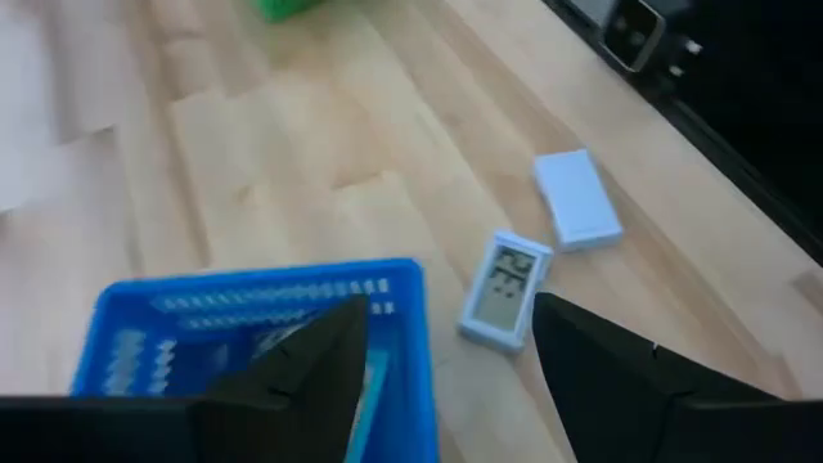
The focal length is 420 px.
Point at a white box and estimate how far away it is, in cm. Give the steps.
Position in the image: (576, 198)
Edge pixels: (561, 152), (593, 246)
Apparent span = sqrt((593 - 561)^2 + (246 - 152)^2) = 99 px
True span ≈ 6.2 cm
Depth = focal length * true span / apparent span = 420 * 6.2 / 99 = 26.3 cm
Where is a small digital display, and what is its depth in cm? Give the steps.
Position in the image: (503, 288)
Edge pixels: (487, 344), (524, 239)
Apparent span = sqrt((524 - 487)^2 + (344 - 239)^2) = 111 px
True span ≈ 6.3 cm
Depth = focal length * true span / apparent span = 420 * 6.3 / 111 = 23.8 cm
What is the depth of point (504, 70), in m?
0.31
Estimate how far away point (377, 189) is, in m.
0.28
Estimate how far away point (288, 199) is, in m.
0.28
